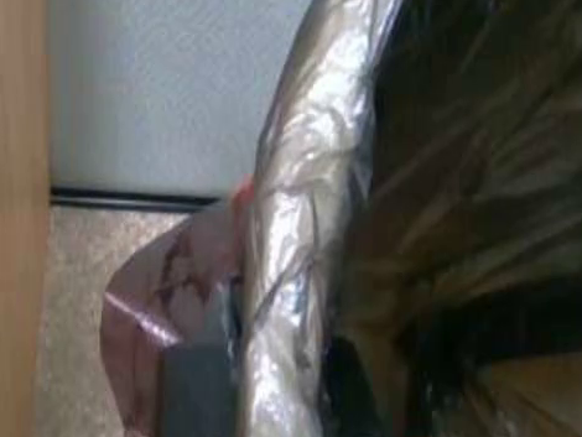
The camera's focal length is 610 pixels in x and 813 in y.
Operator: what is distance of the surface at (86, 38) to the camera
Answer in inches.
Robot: Approximately 17.9 inches.
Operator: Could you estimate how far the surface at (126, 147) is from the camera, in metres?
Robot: 0.517 metres from the camera.
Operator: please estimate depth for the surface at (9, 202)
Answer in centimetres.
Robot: About 29.3 centimetres from the camera.
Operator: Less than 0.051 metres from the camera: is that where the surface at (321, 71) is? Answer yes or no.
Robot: No
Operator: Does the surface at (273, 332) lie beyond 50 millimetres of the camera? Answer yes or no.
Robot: Yes
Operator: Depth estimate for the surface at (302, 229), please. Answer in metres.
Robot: Depth: 0.104 metres.
